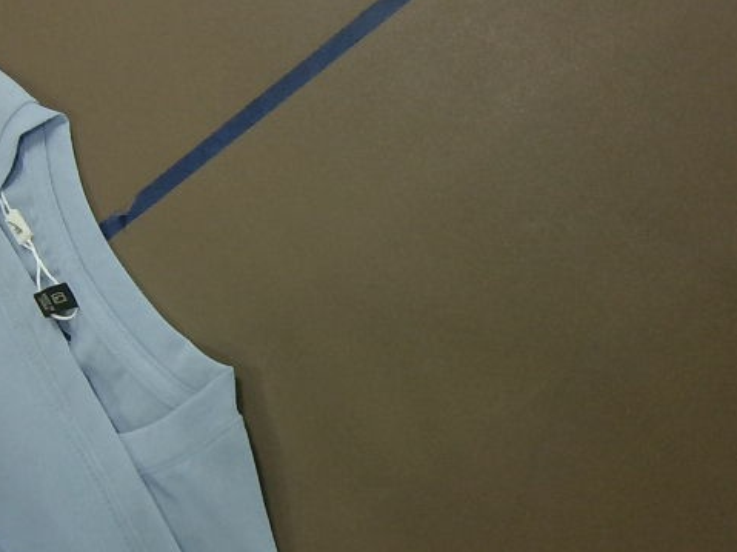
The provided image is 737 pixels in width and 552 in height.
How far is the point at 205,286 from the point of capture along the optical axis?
0.288 m

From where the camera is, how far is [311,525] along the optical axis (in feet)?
0.822

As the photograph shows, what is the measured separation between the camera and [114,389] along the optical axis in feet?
0.953

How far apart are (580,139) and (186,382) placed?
0.173 meters

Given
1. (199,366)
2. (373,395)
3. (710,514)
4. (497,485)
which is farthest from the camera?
(199,366)

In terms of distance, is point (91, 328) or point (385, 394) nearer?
point (385, 394)

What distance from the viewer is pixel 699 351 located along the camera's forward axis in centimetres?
22.1

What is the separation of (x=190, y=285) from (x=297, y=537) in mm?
108

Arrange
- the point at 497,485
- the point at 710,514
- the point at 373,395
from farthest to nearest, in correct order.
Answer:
the point at 373,395, the point at 497,485, the point at 710,514

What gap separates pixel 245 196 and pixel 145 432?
103 mm

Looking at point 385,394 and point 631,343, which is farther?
point 385,394

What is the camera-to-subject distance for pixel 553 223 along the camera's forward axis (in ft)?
0.807

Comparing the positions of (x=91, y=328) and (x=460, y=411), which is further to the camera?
(x=91, y=328)

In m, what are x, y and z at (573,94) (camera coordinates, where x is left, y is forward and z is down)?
(-0.073, 0.254, -0.065)

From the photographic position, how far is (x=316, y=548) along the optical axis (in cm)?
24.8

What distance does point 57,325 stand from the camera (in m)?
0.307

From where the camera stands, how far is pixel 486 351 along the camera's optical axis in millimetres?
244

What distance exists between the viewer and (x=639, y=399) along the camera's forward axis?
0.224 metres

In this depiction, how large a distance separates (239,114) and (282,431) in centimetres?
13.5

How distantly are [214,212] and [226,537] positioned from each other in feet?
0.417

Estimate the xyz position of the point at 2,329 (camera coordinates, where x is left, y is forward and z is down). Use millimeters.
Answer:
(164, 316, 24)

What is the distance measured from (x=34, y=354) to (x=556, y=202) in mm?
226

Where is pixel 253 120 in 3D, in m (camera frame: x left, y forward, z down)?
(0.049, 0.299, -0.066)
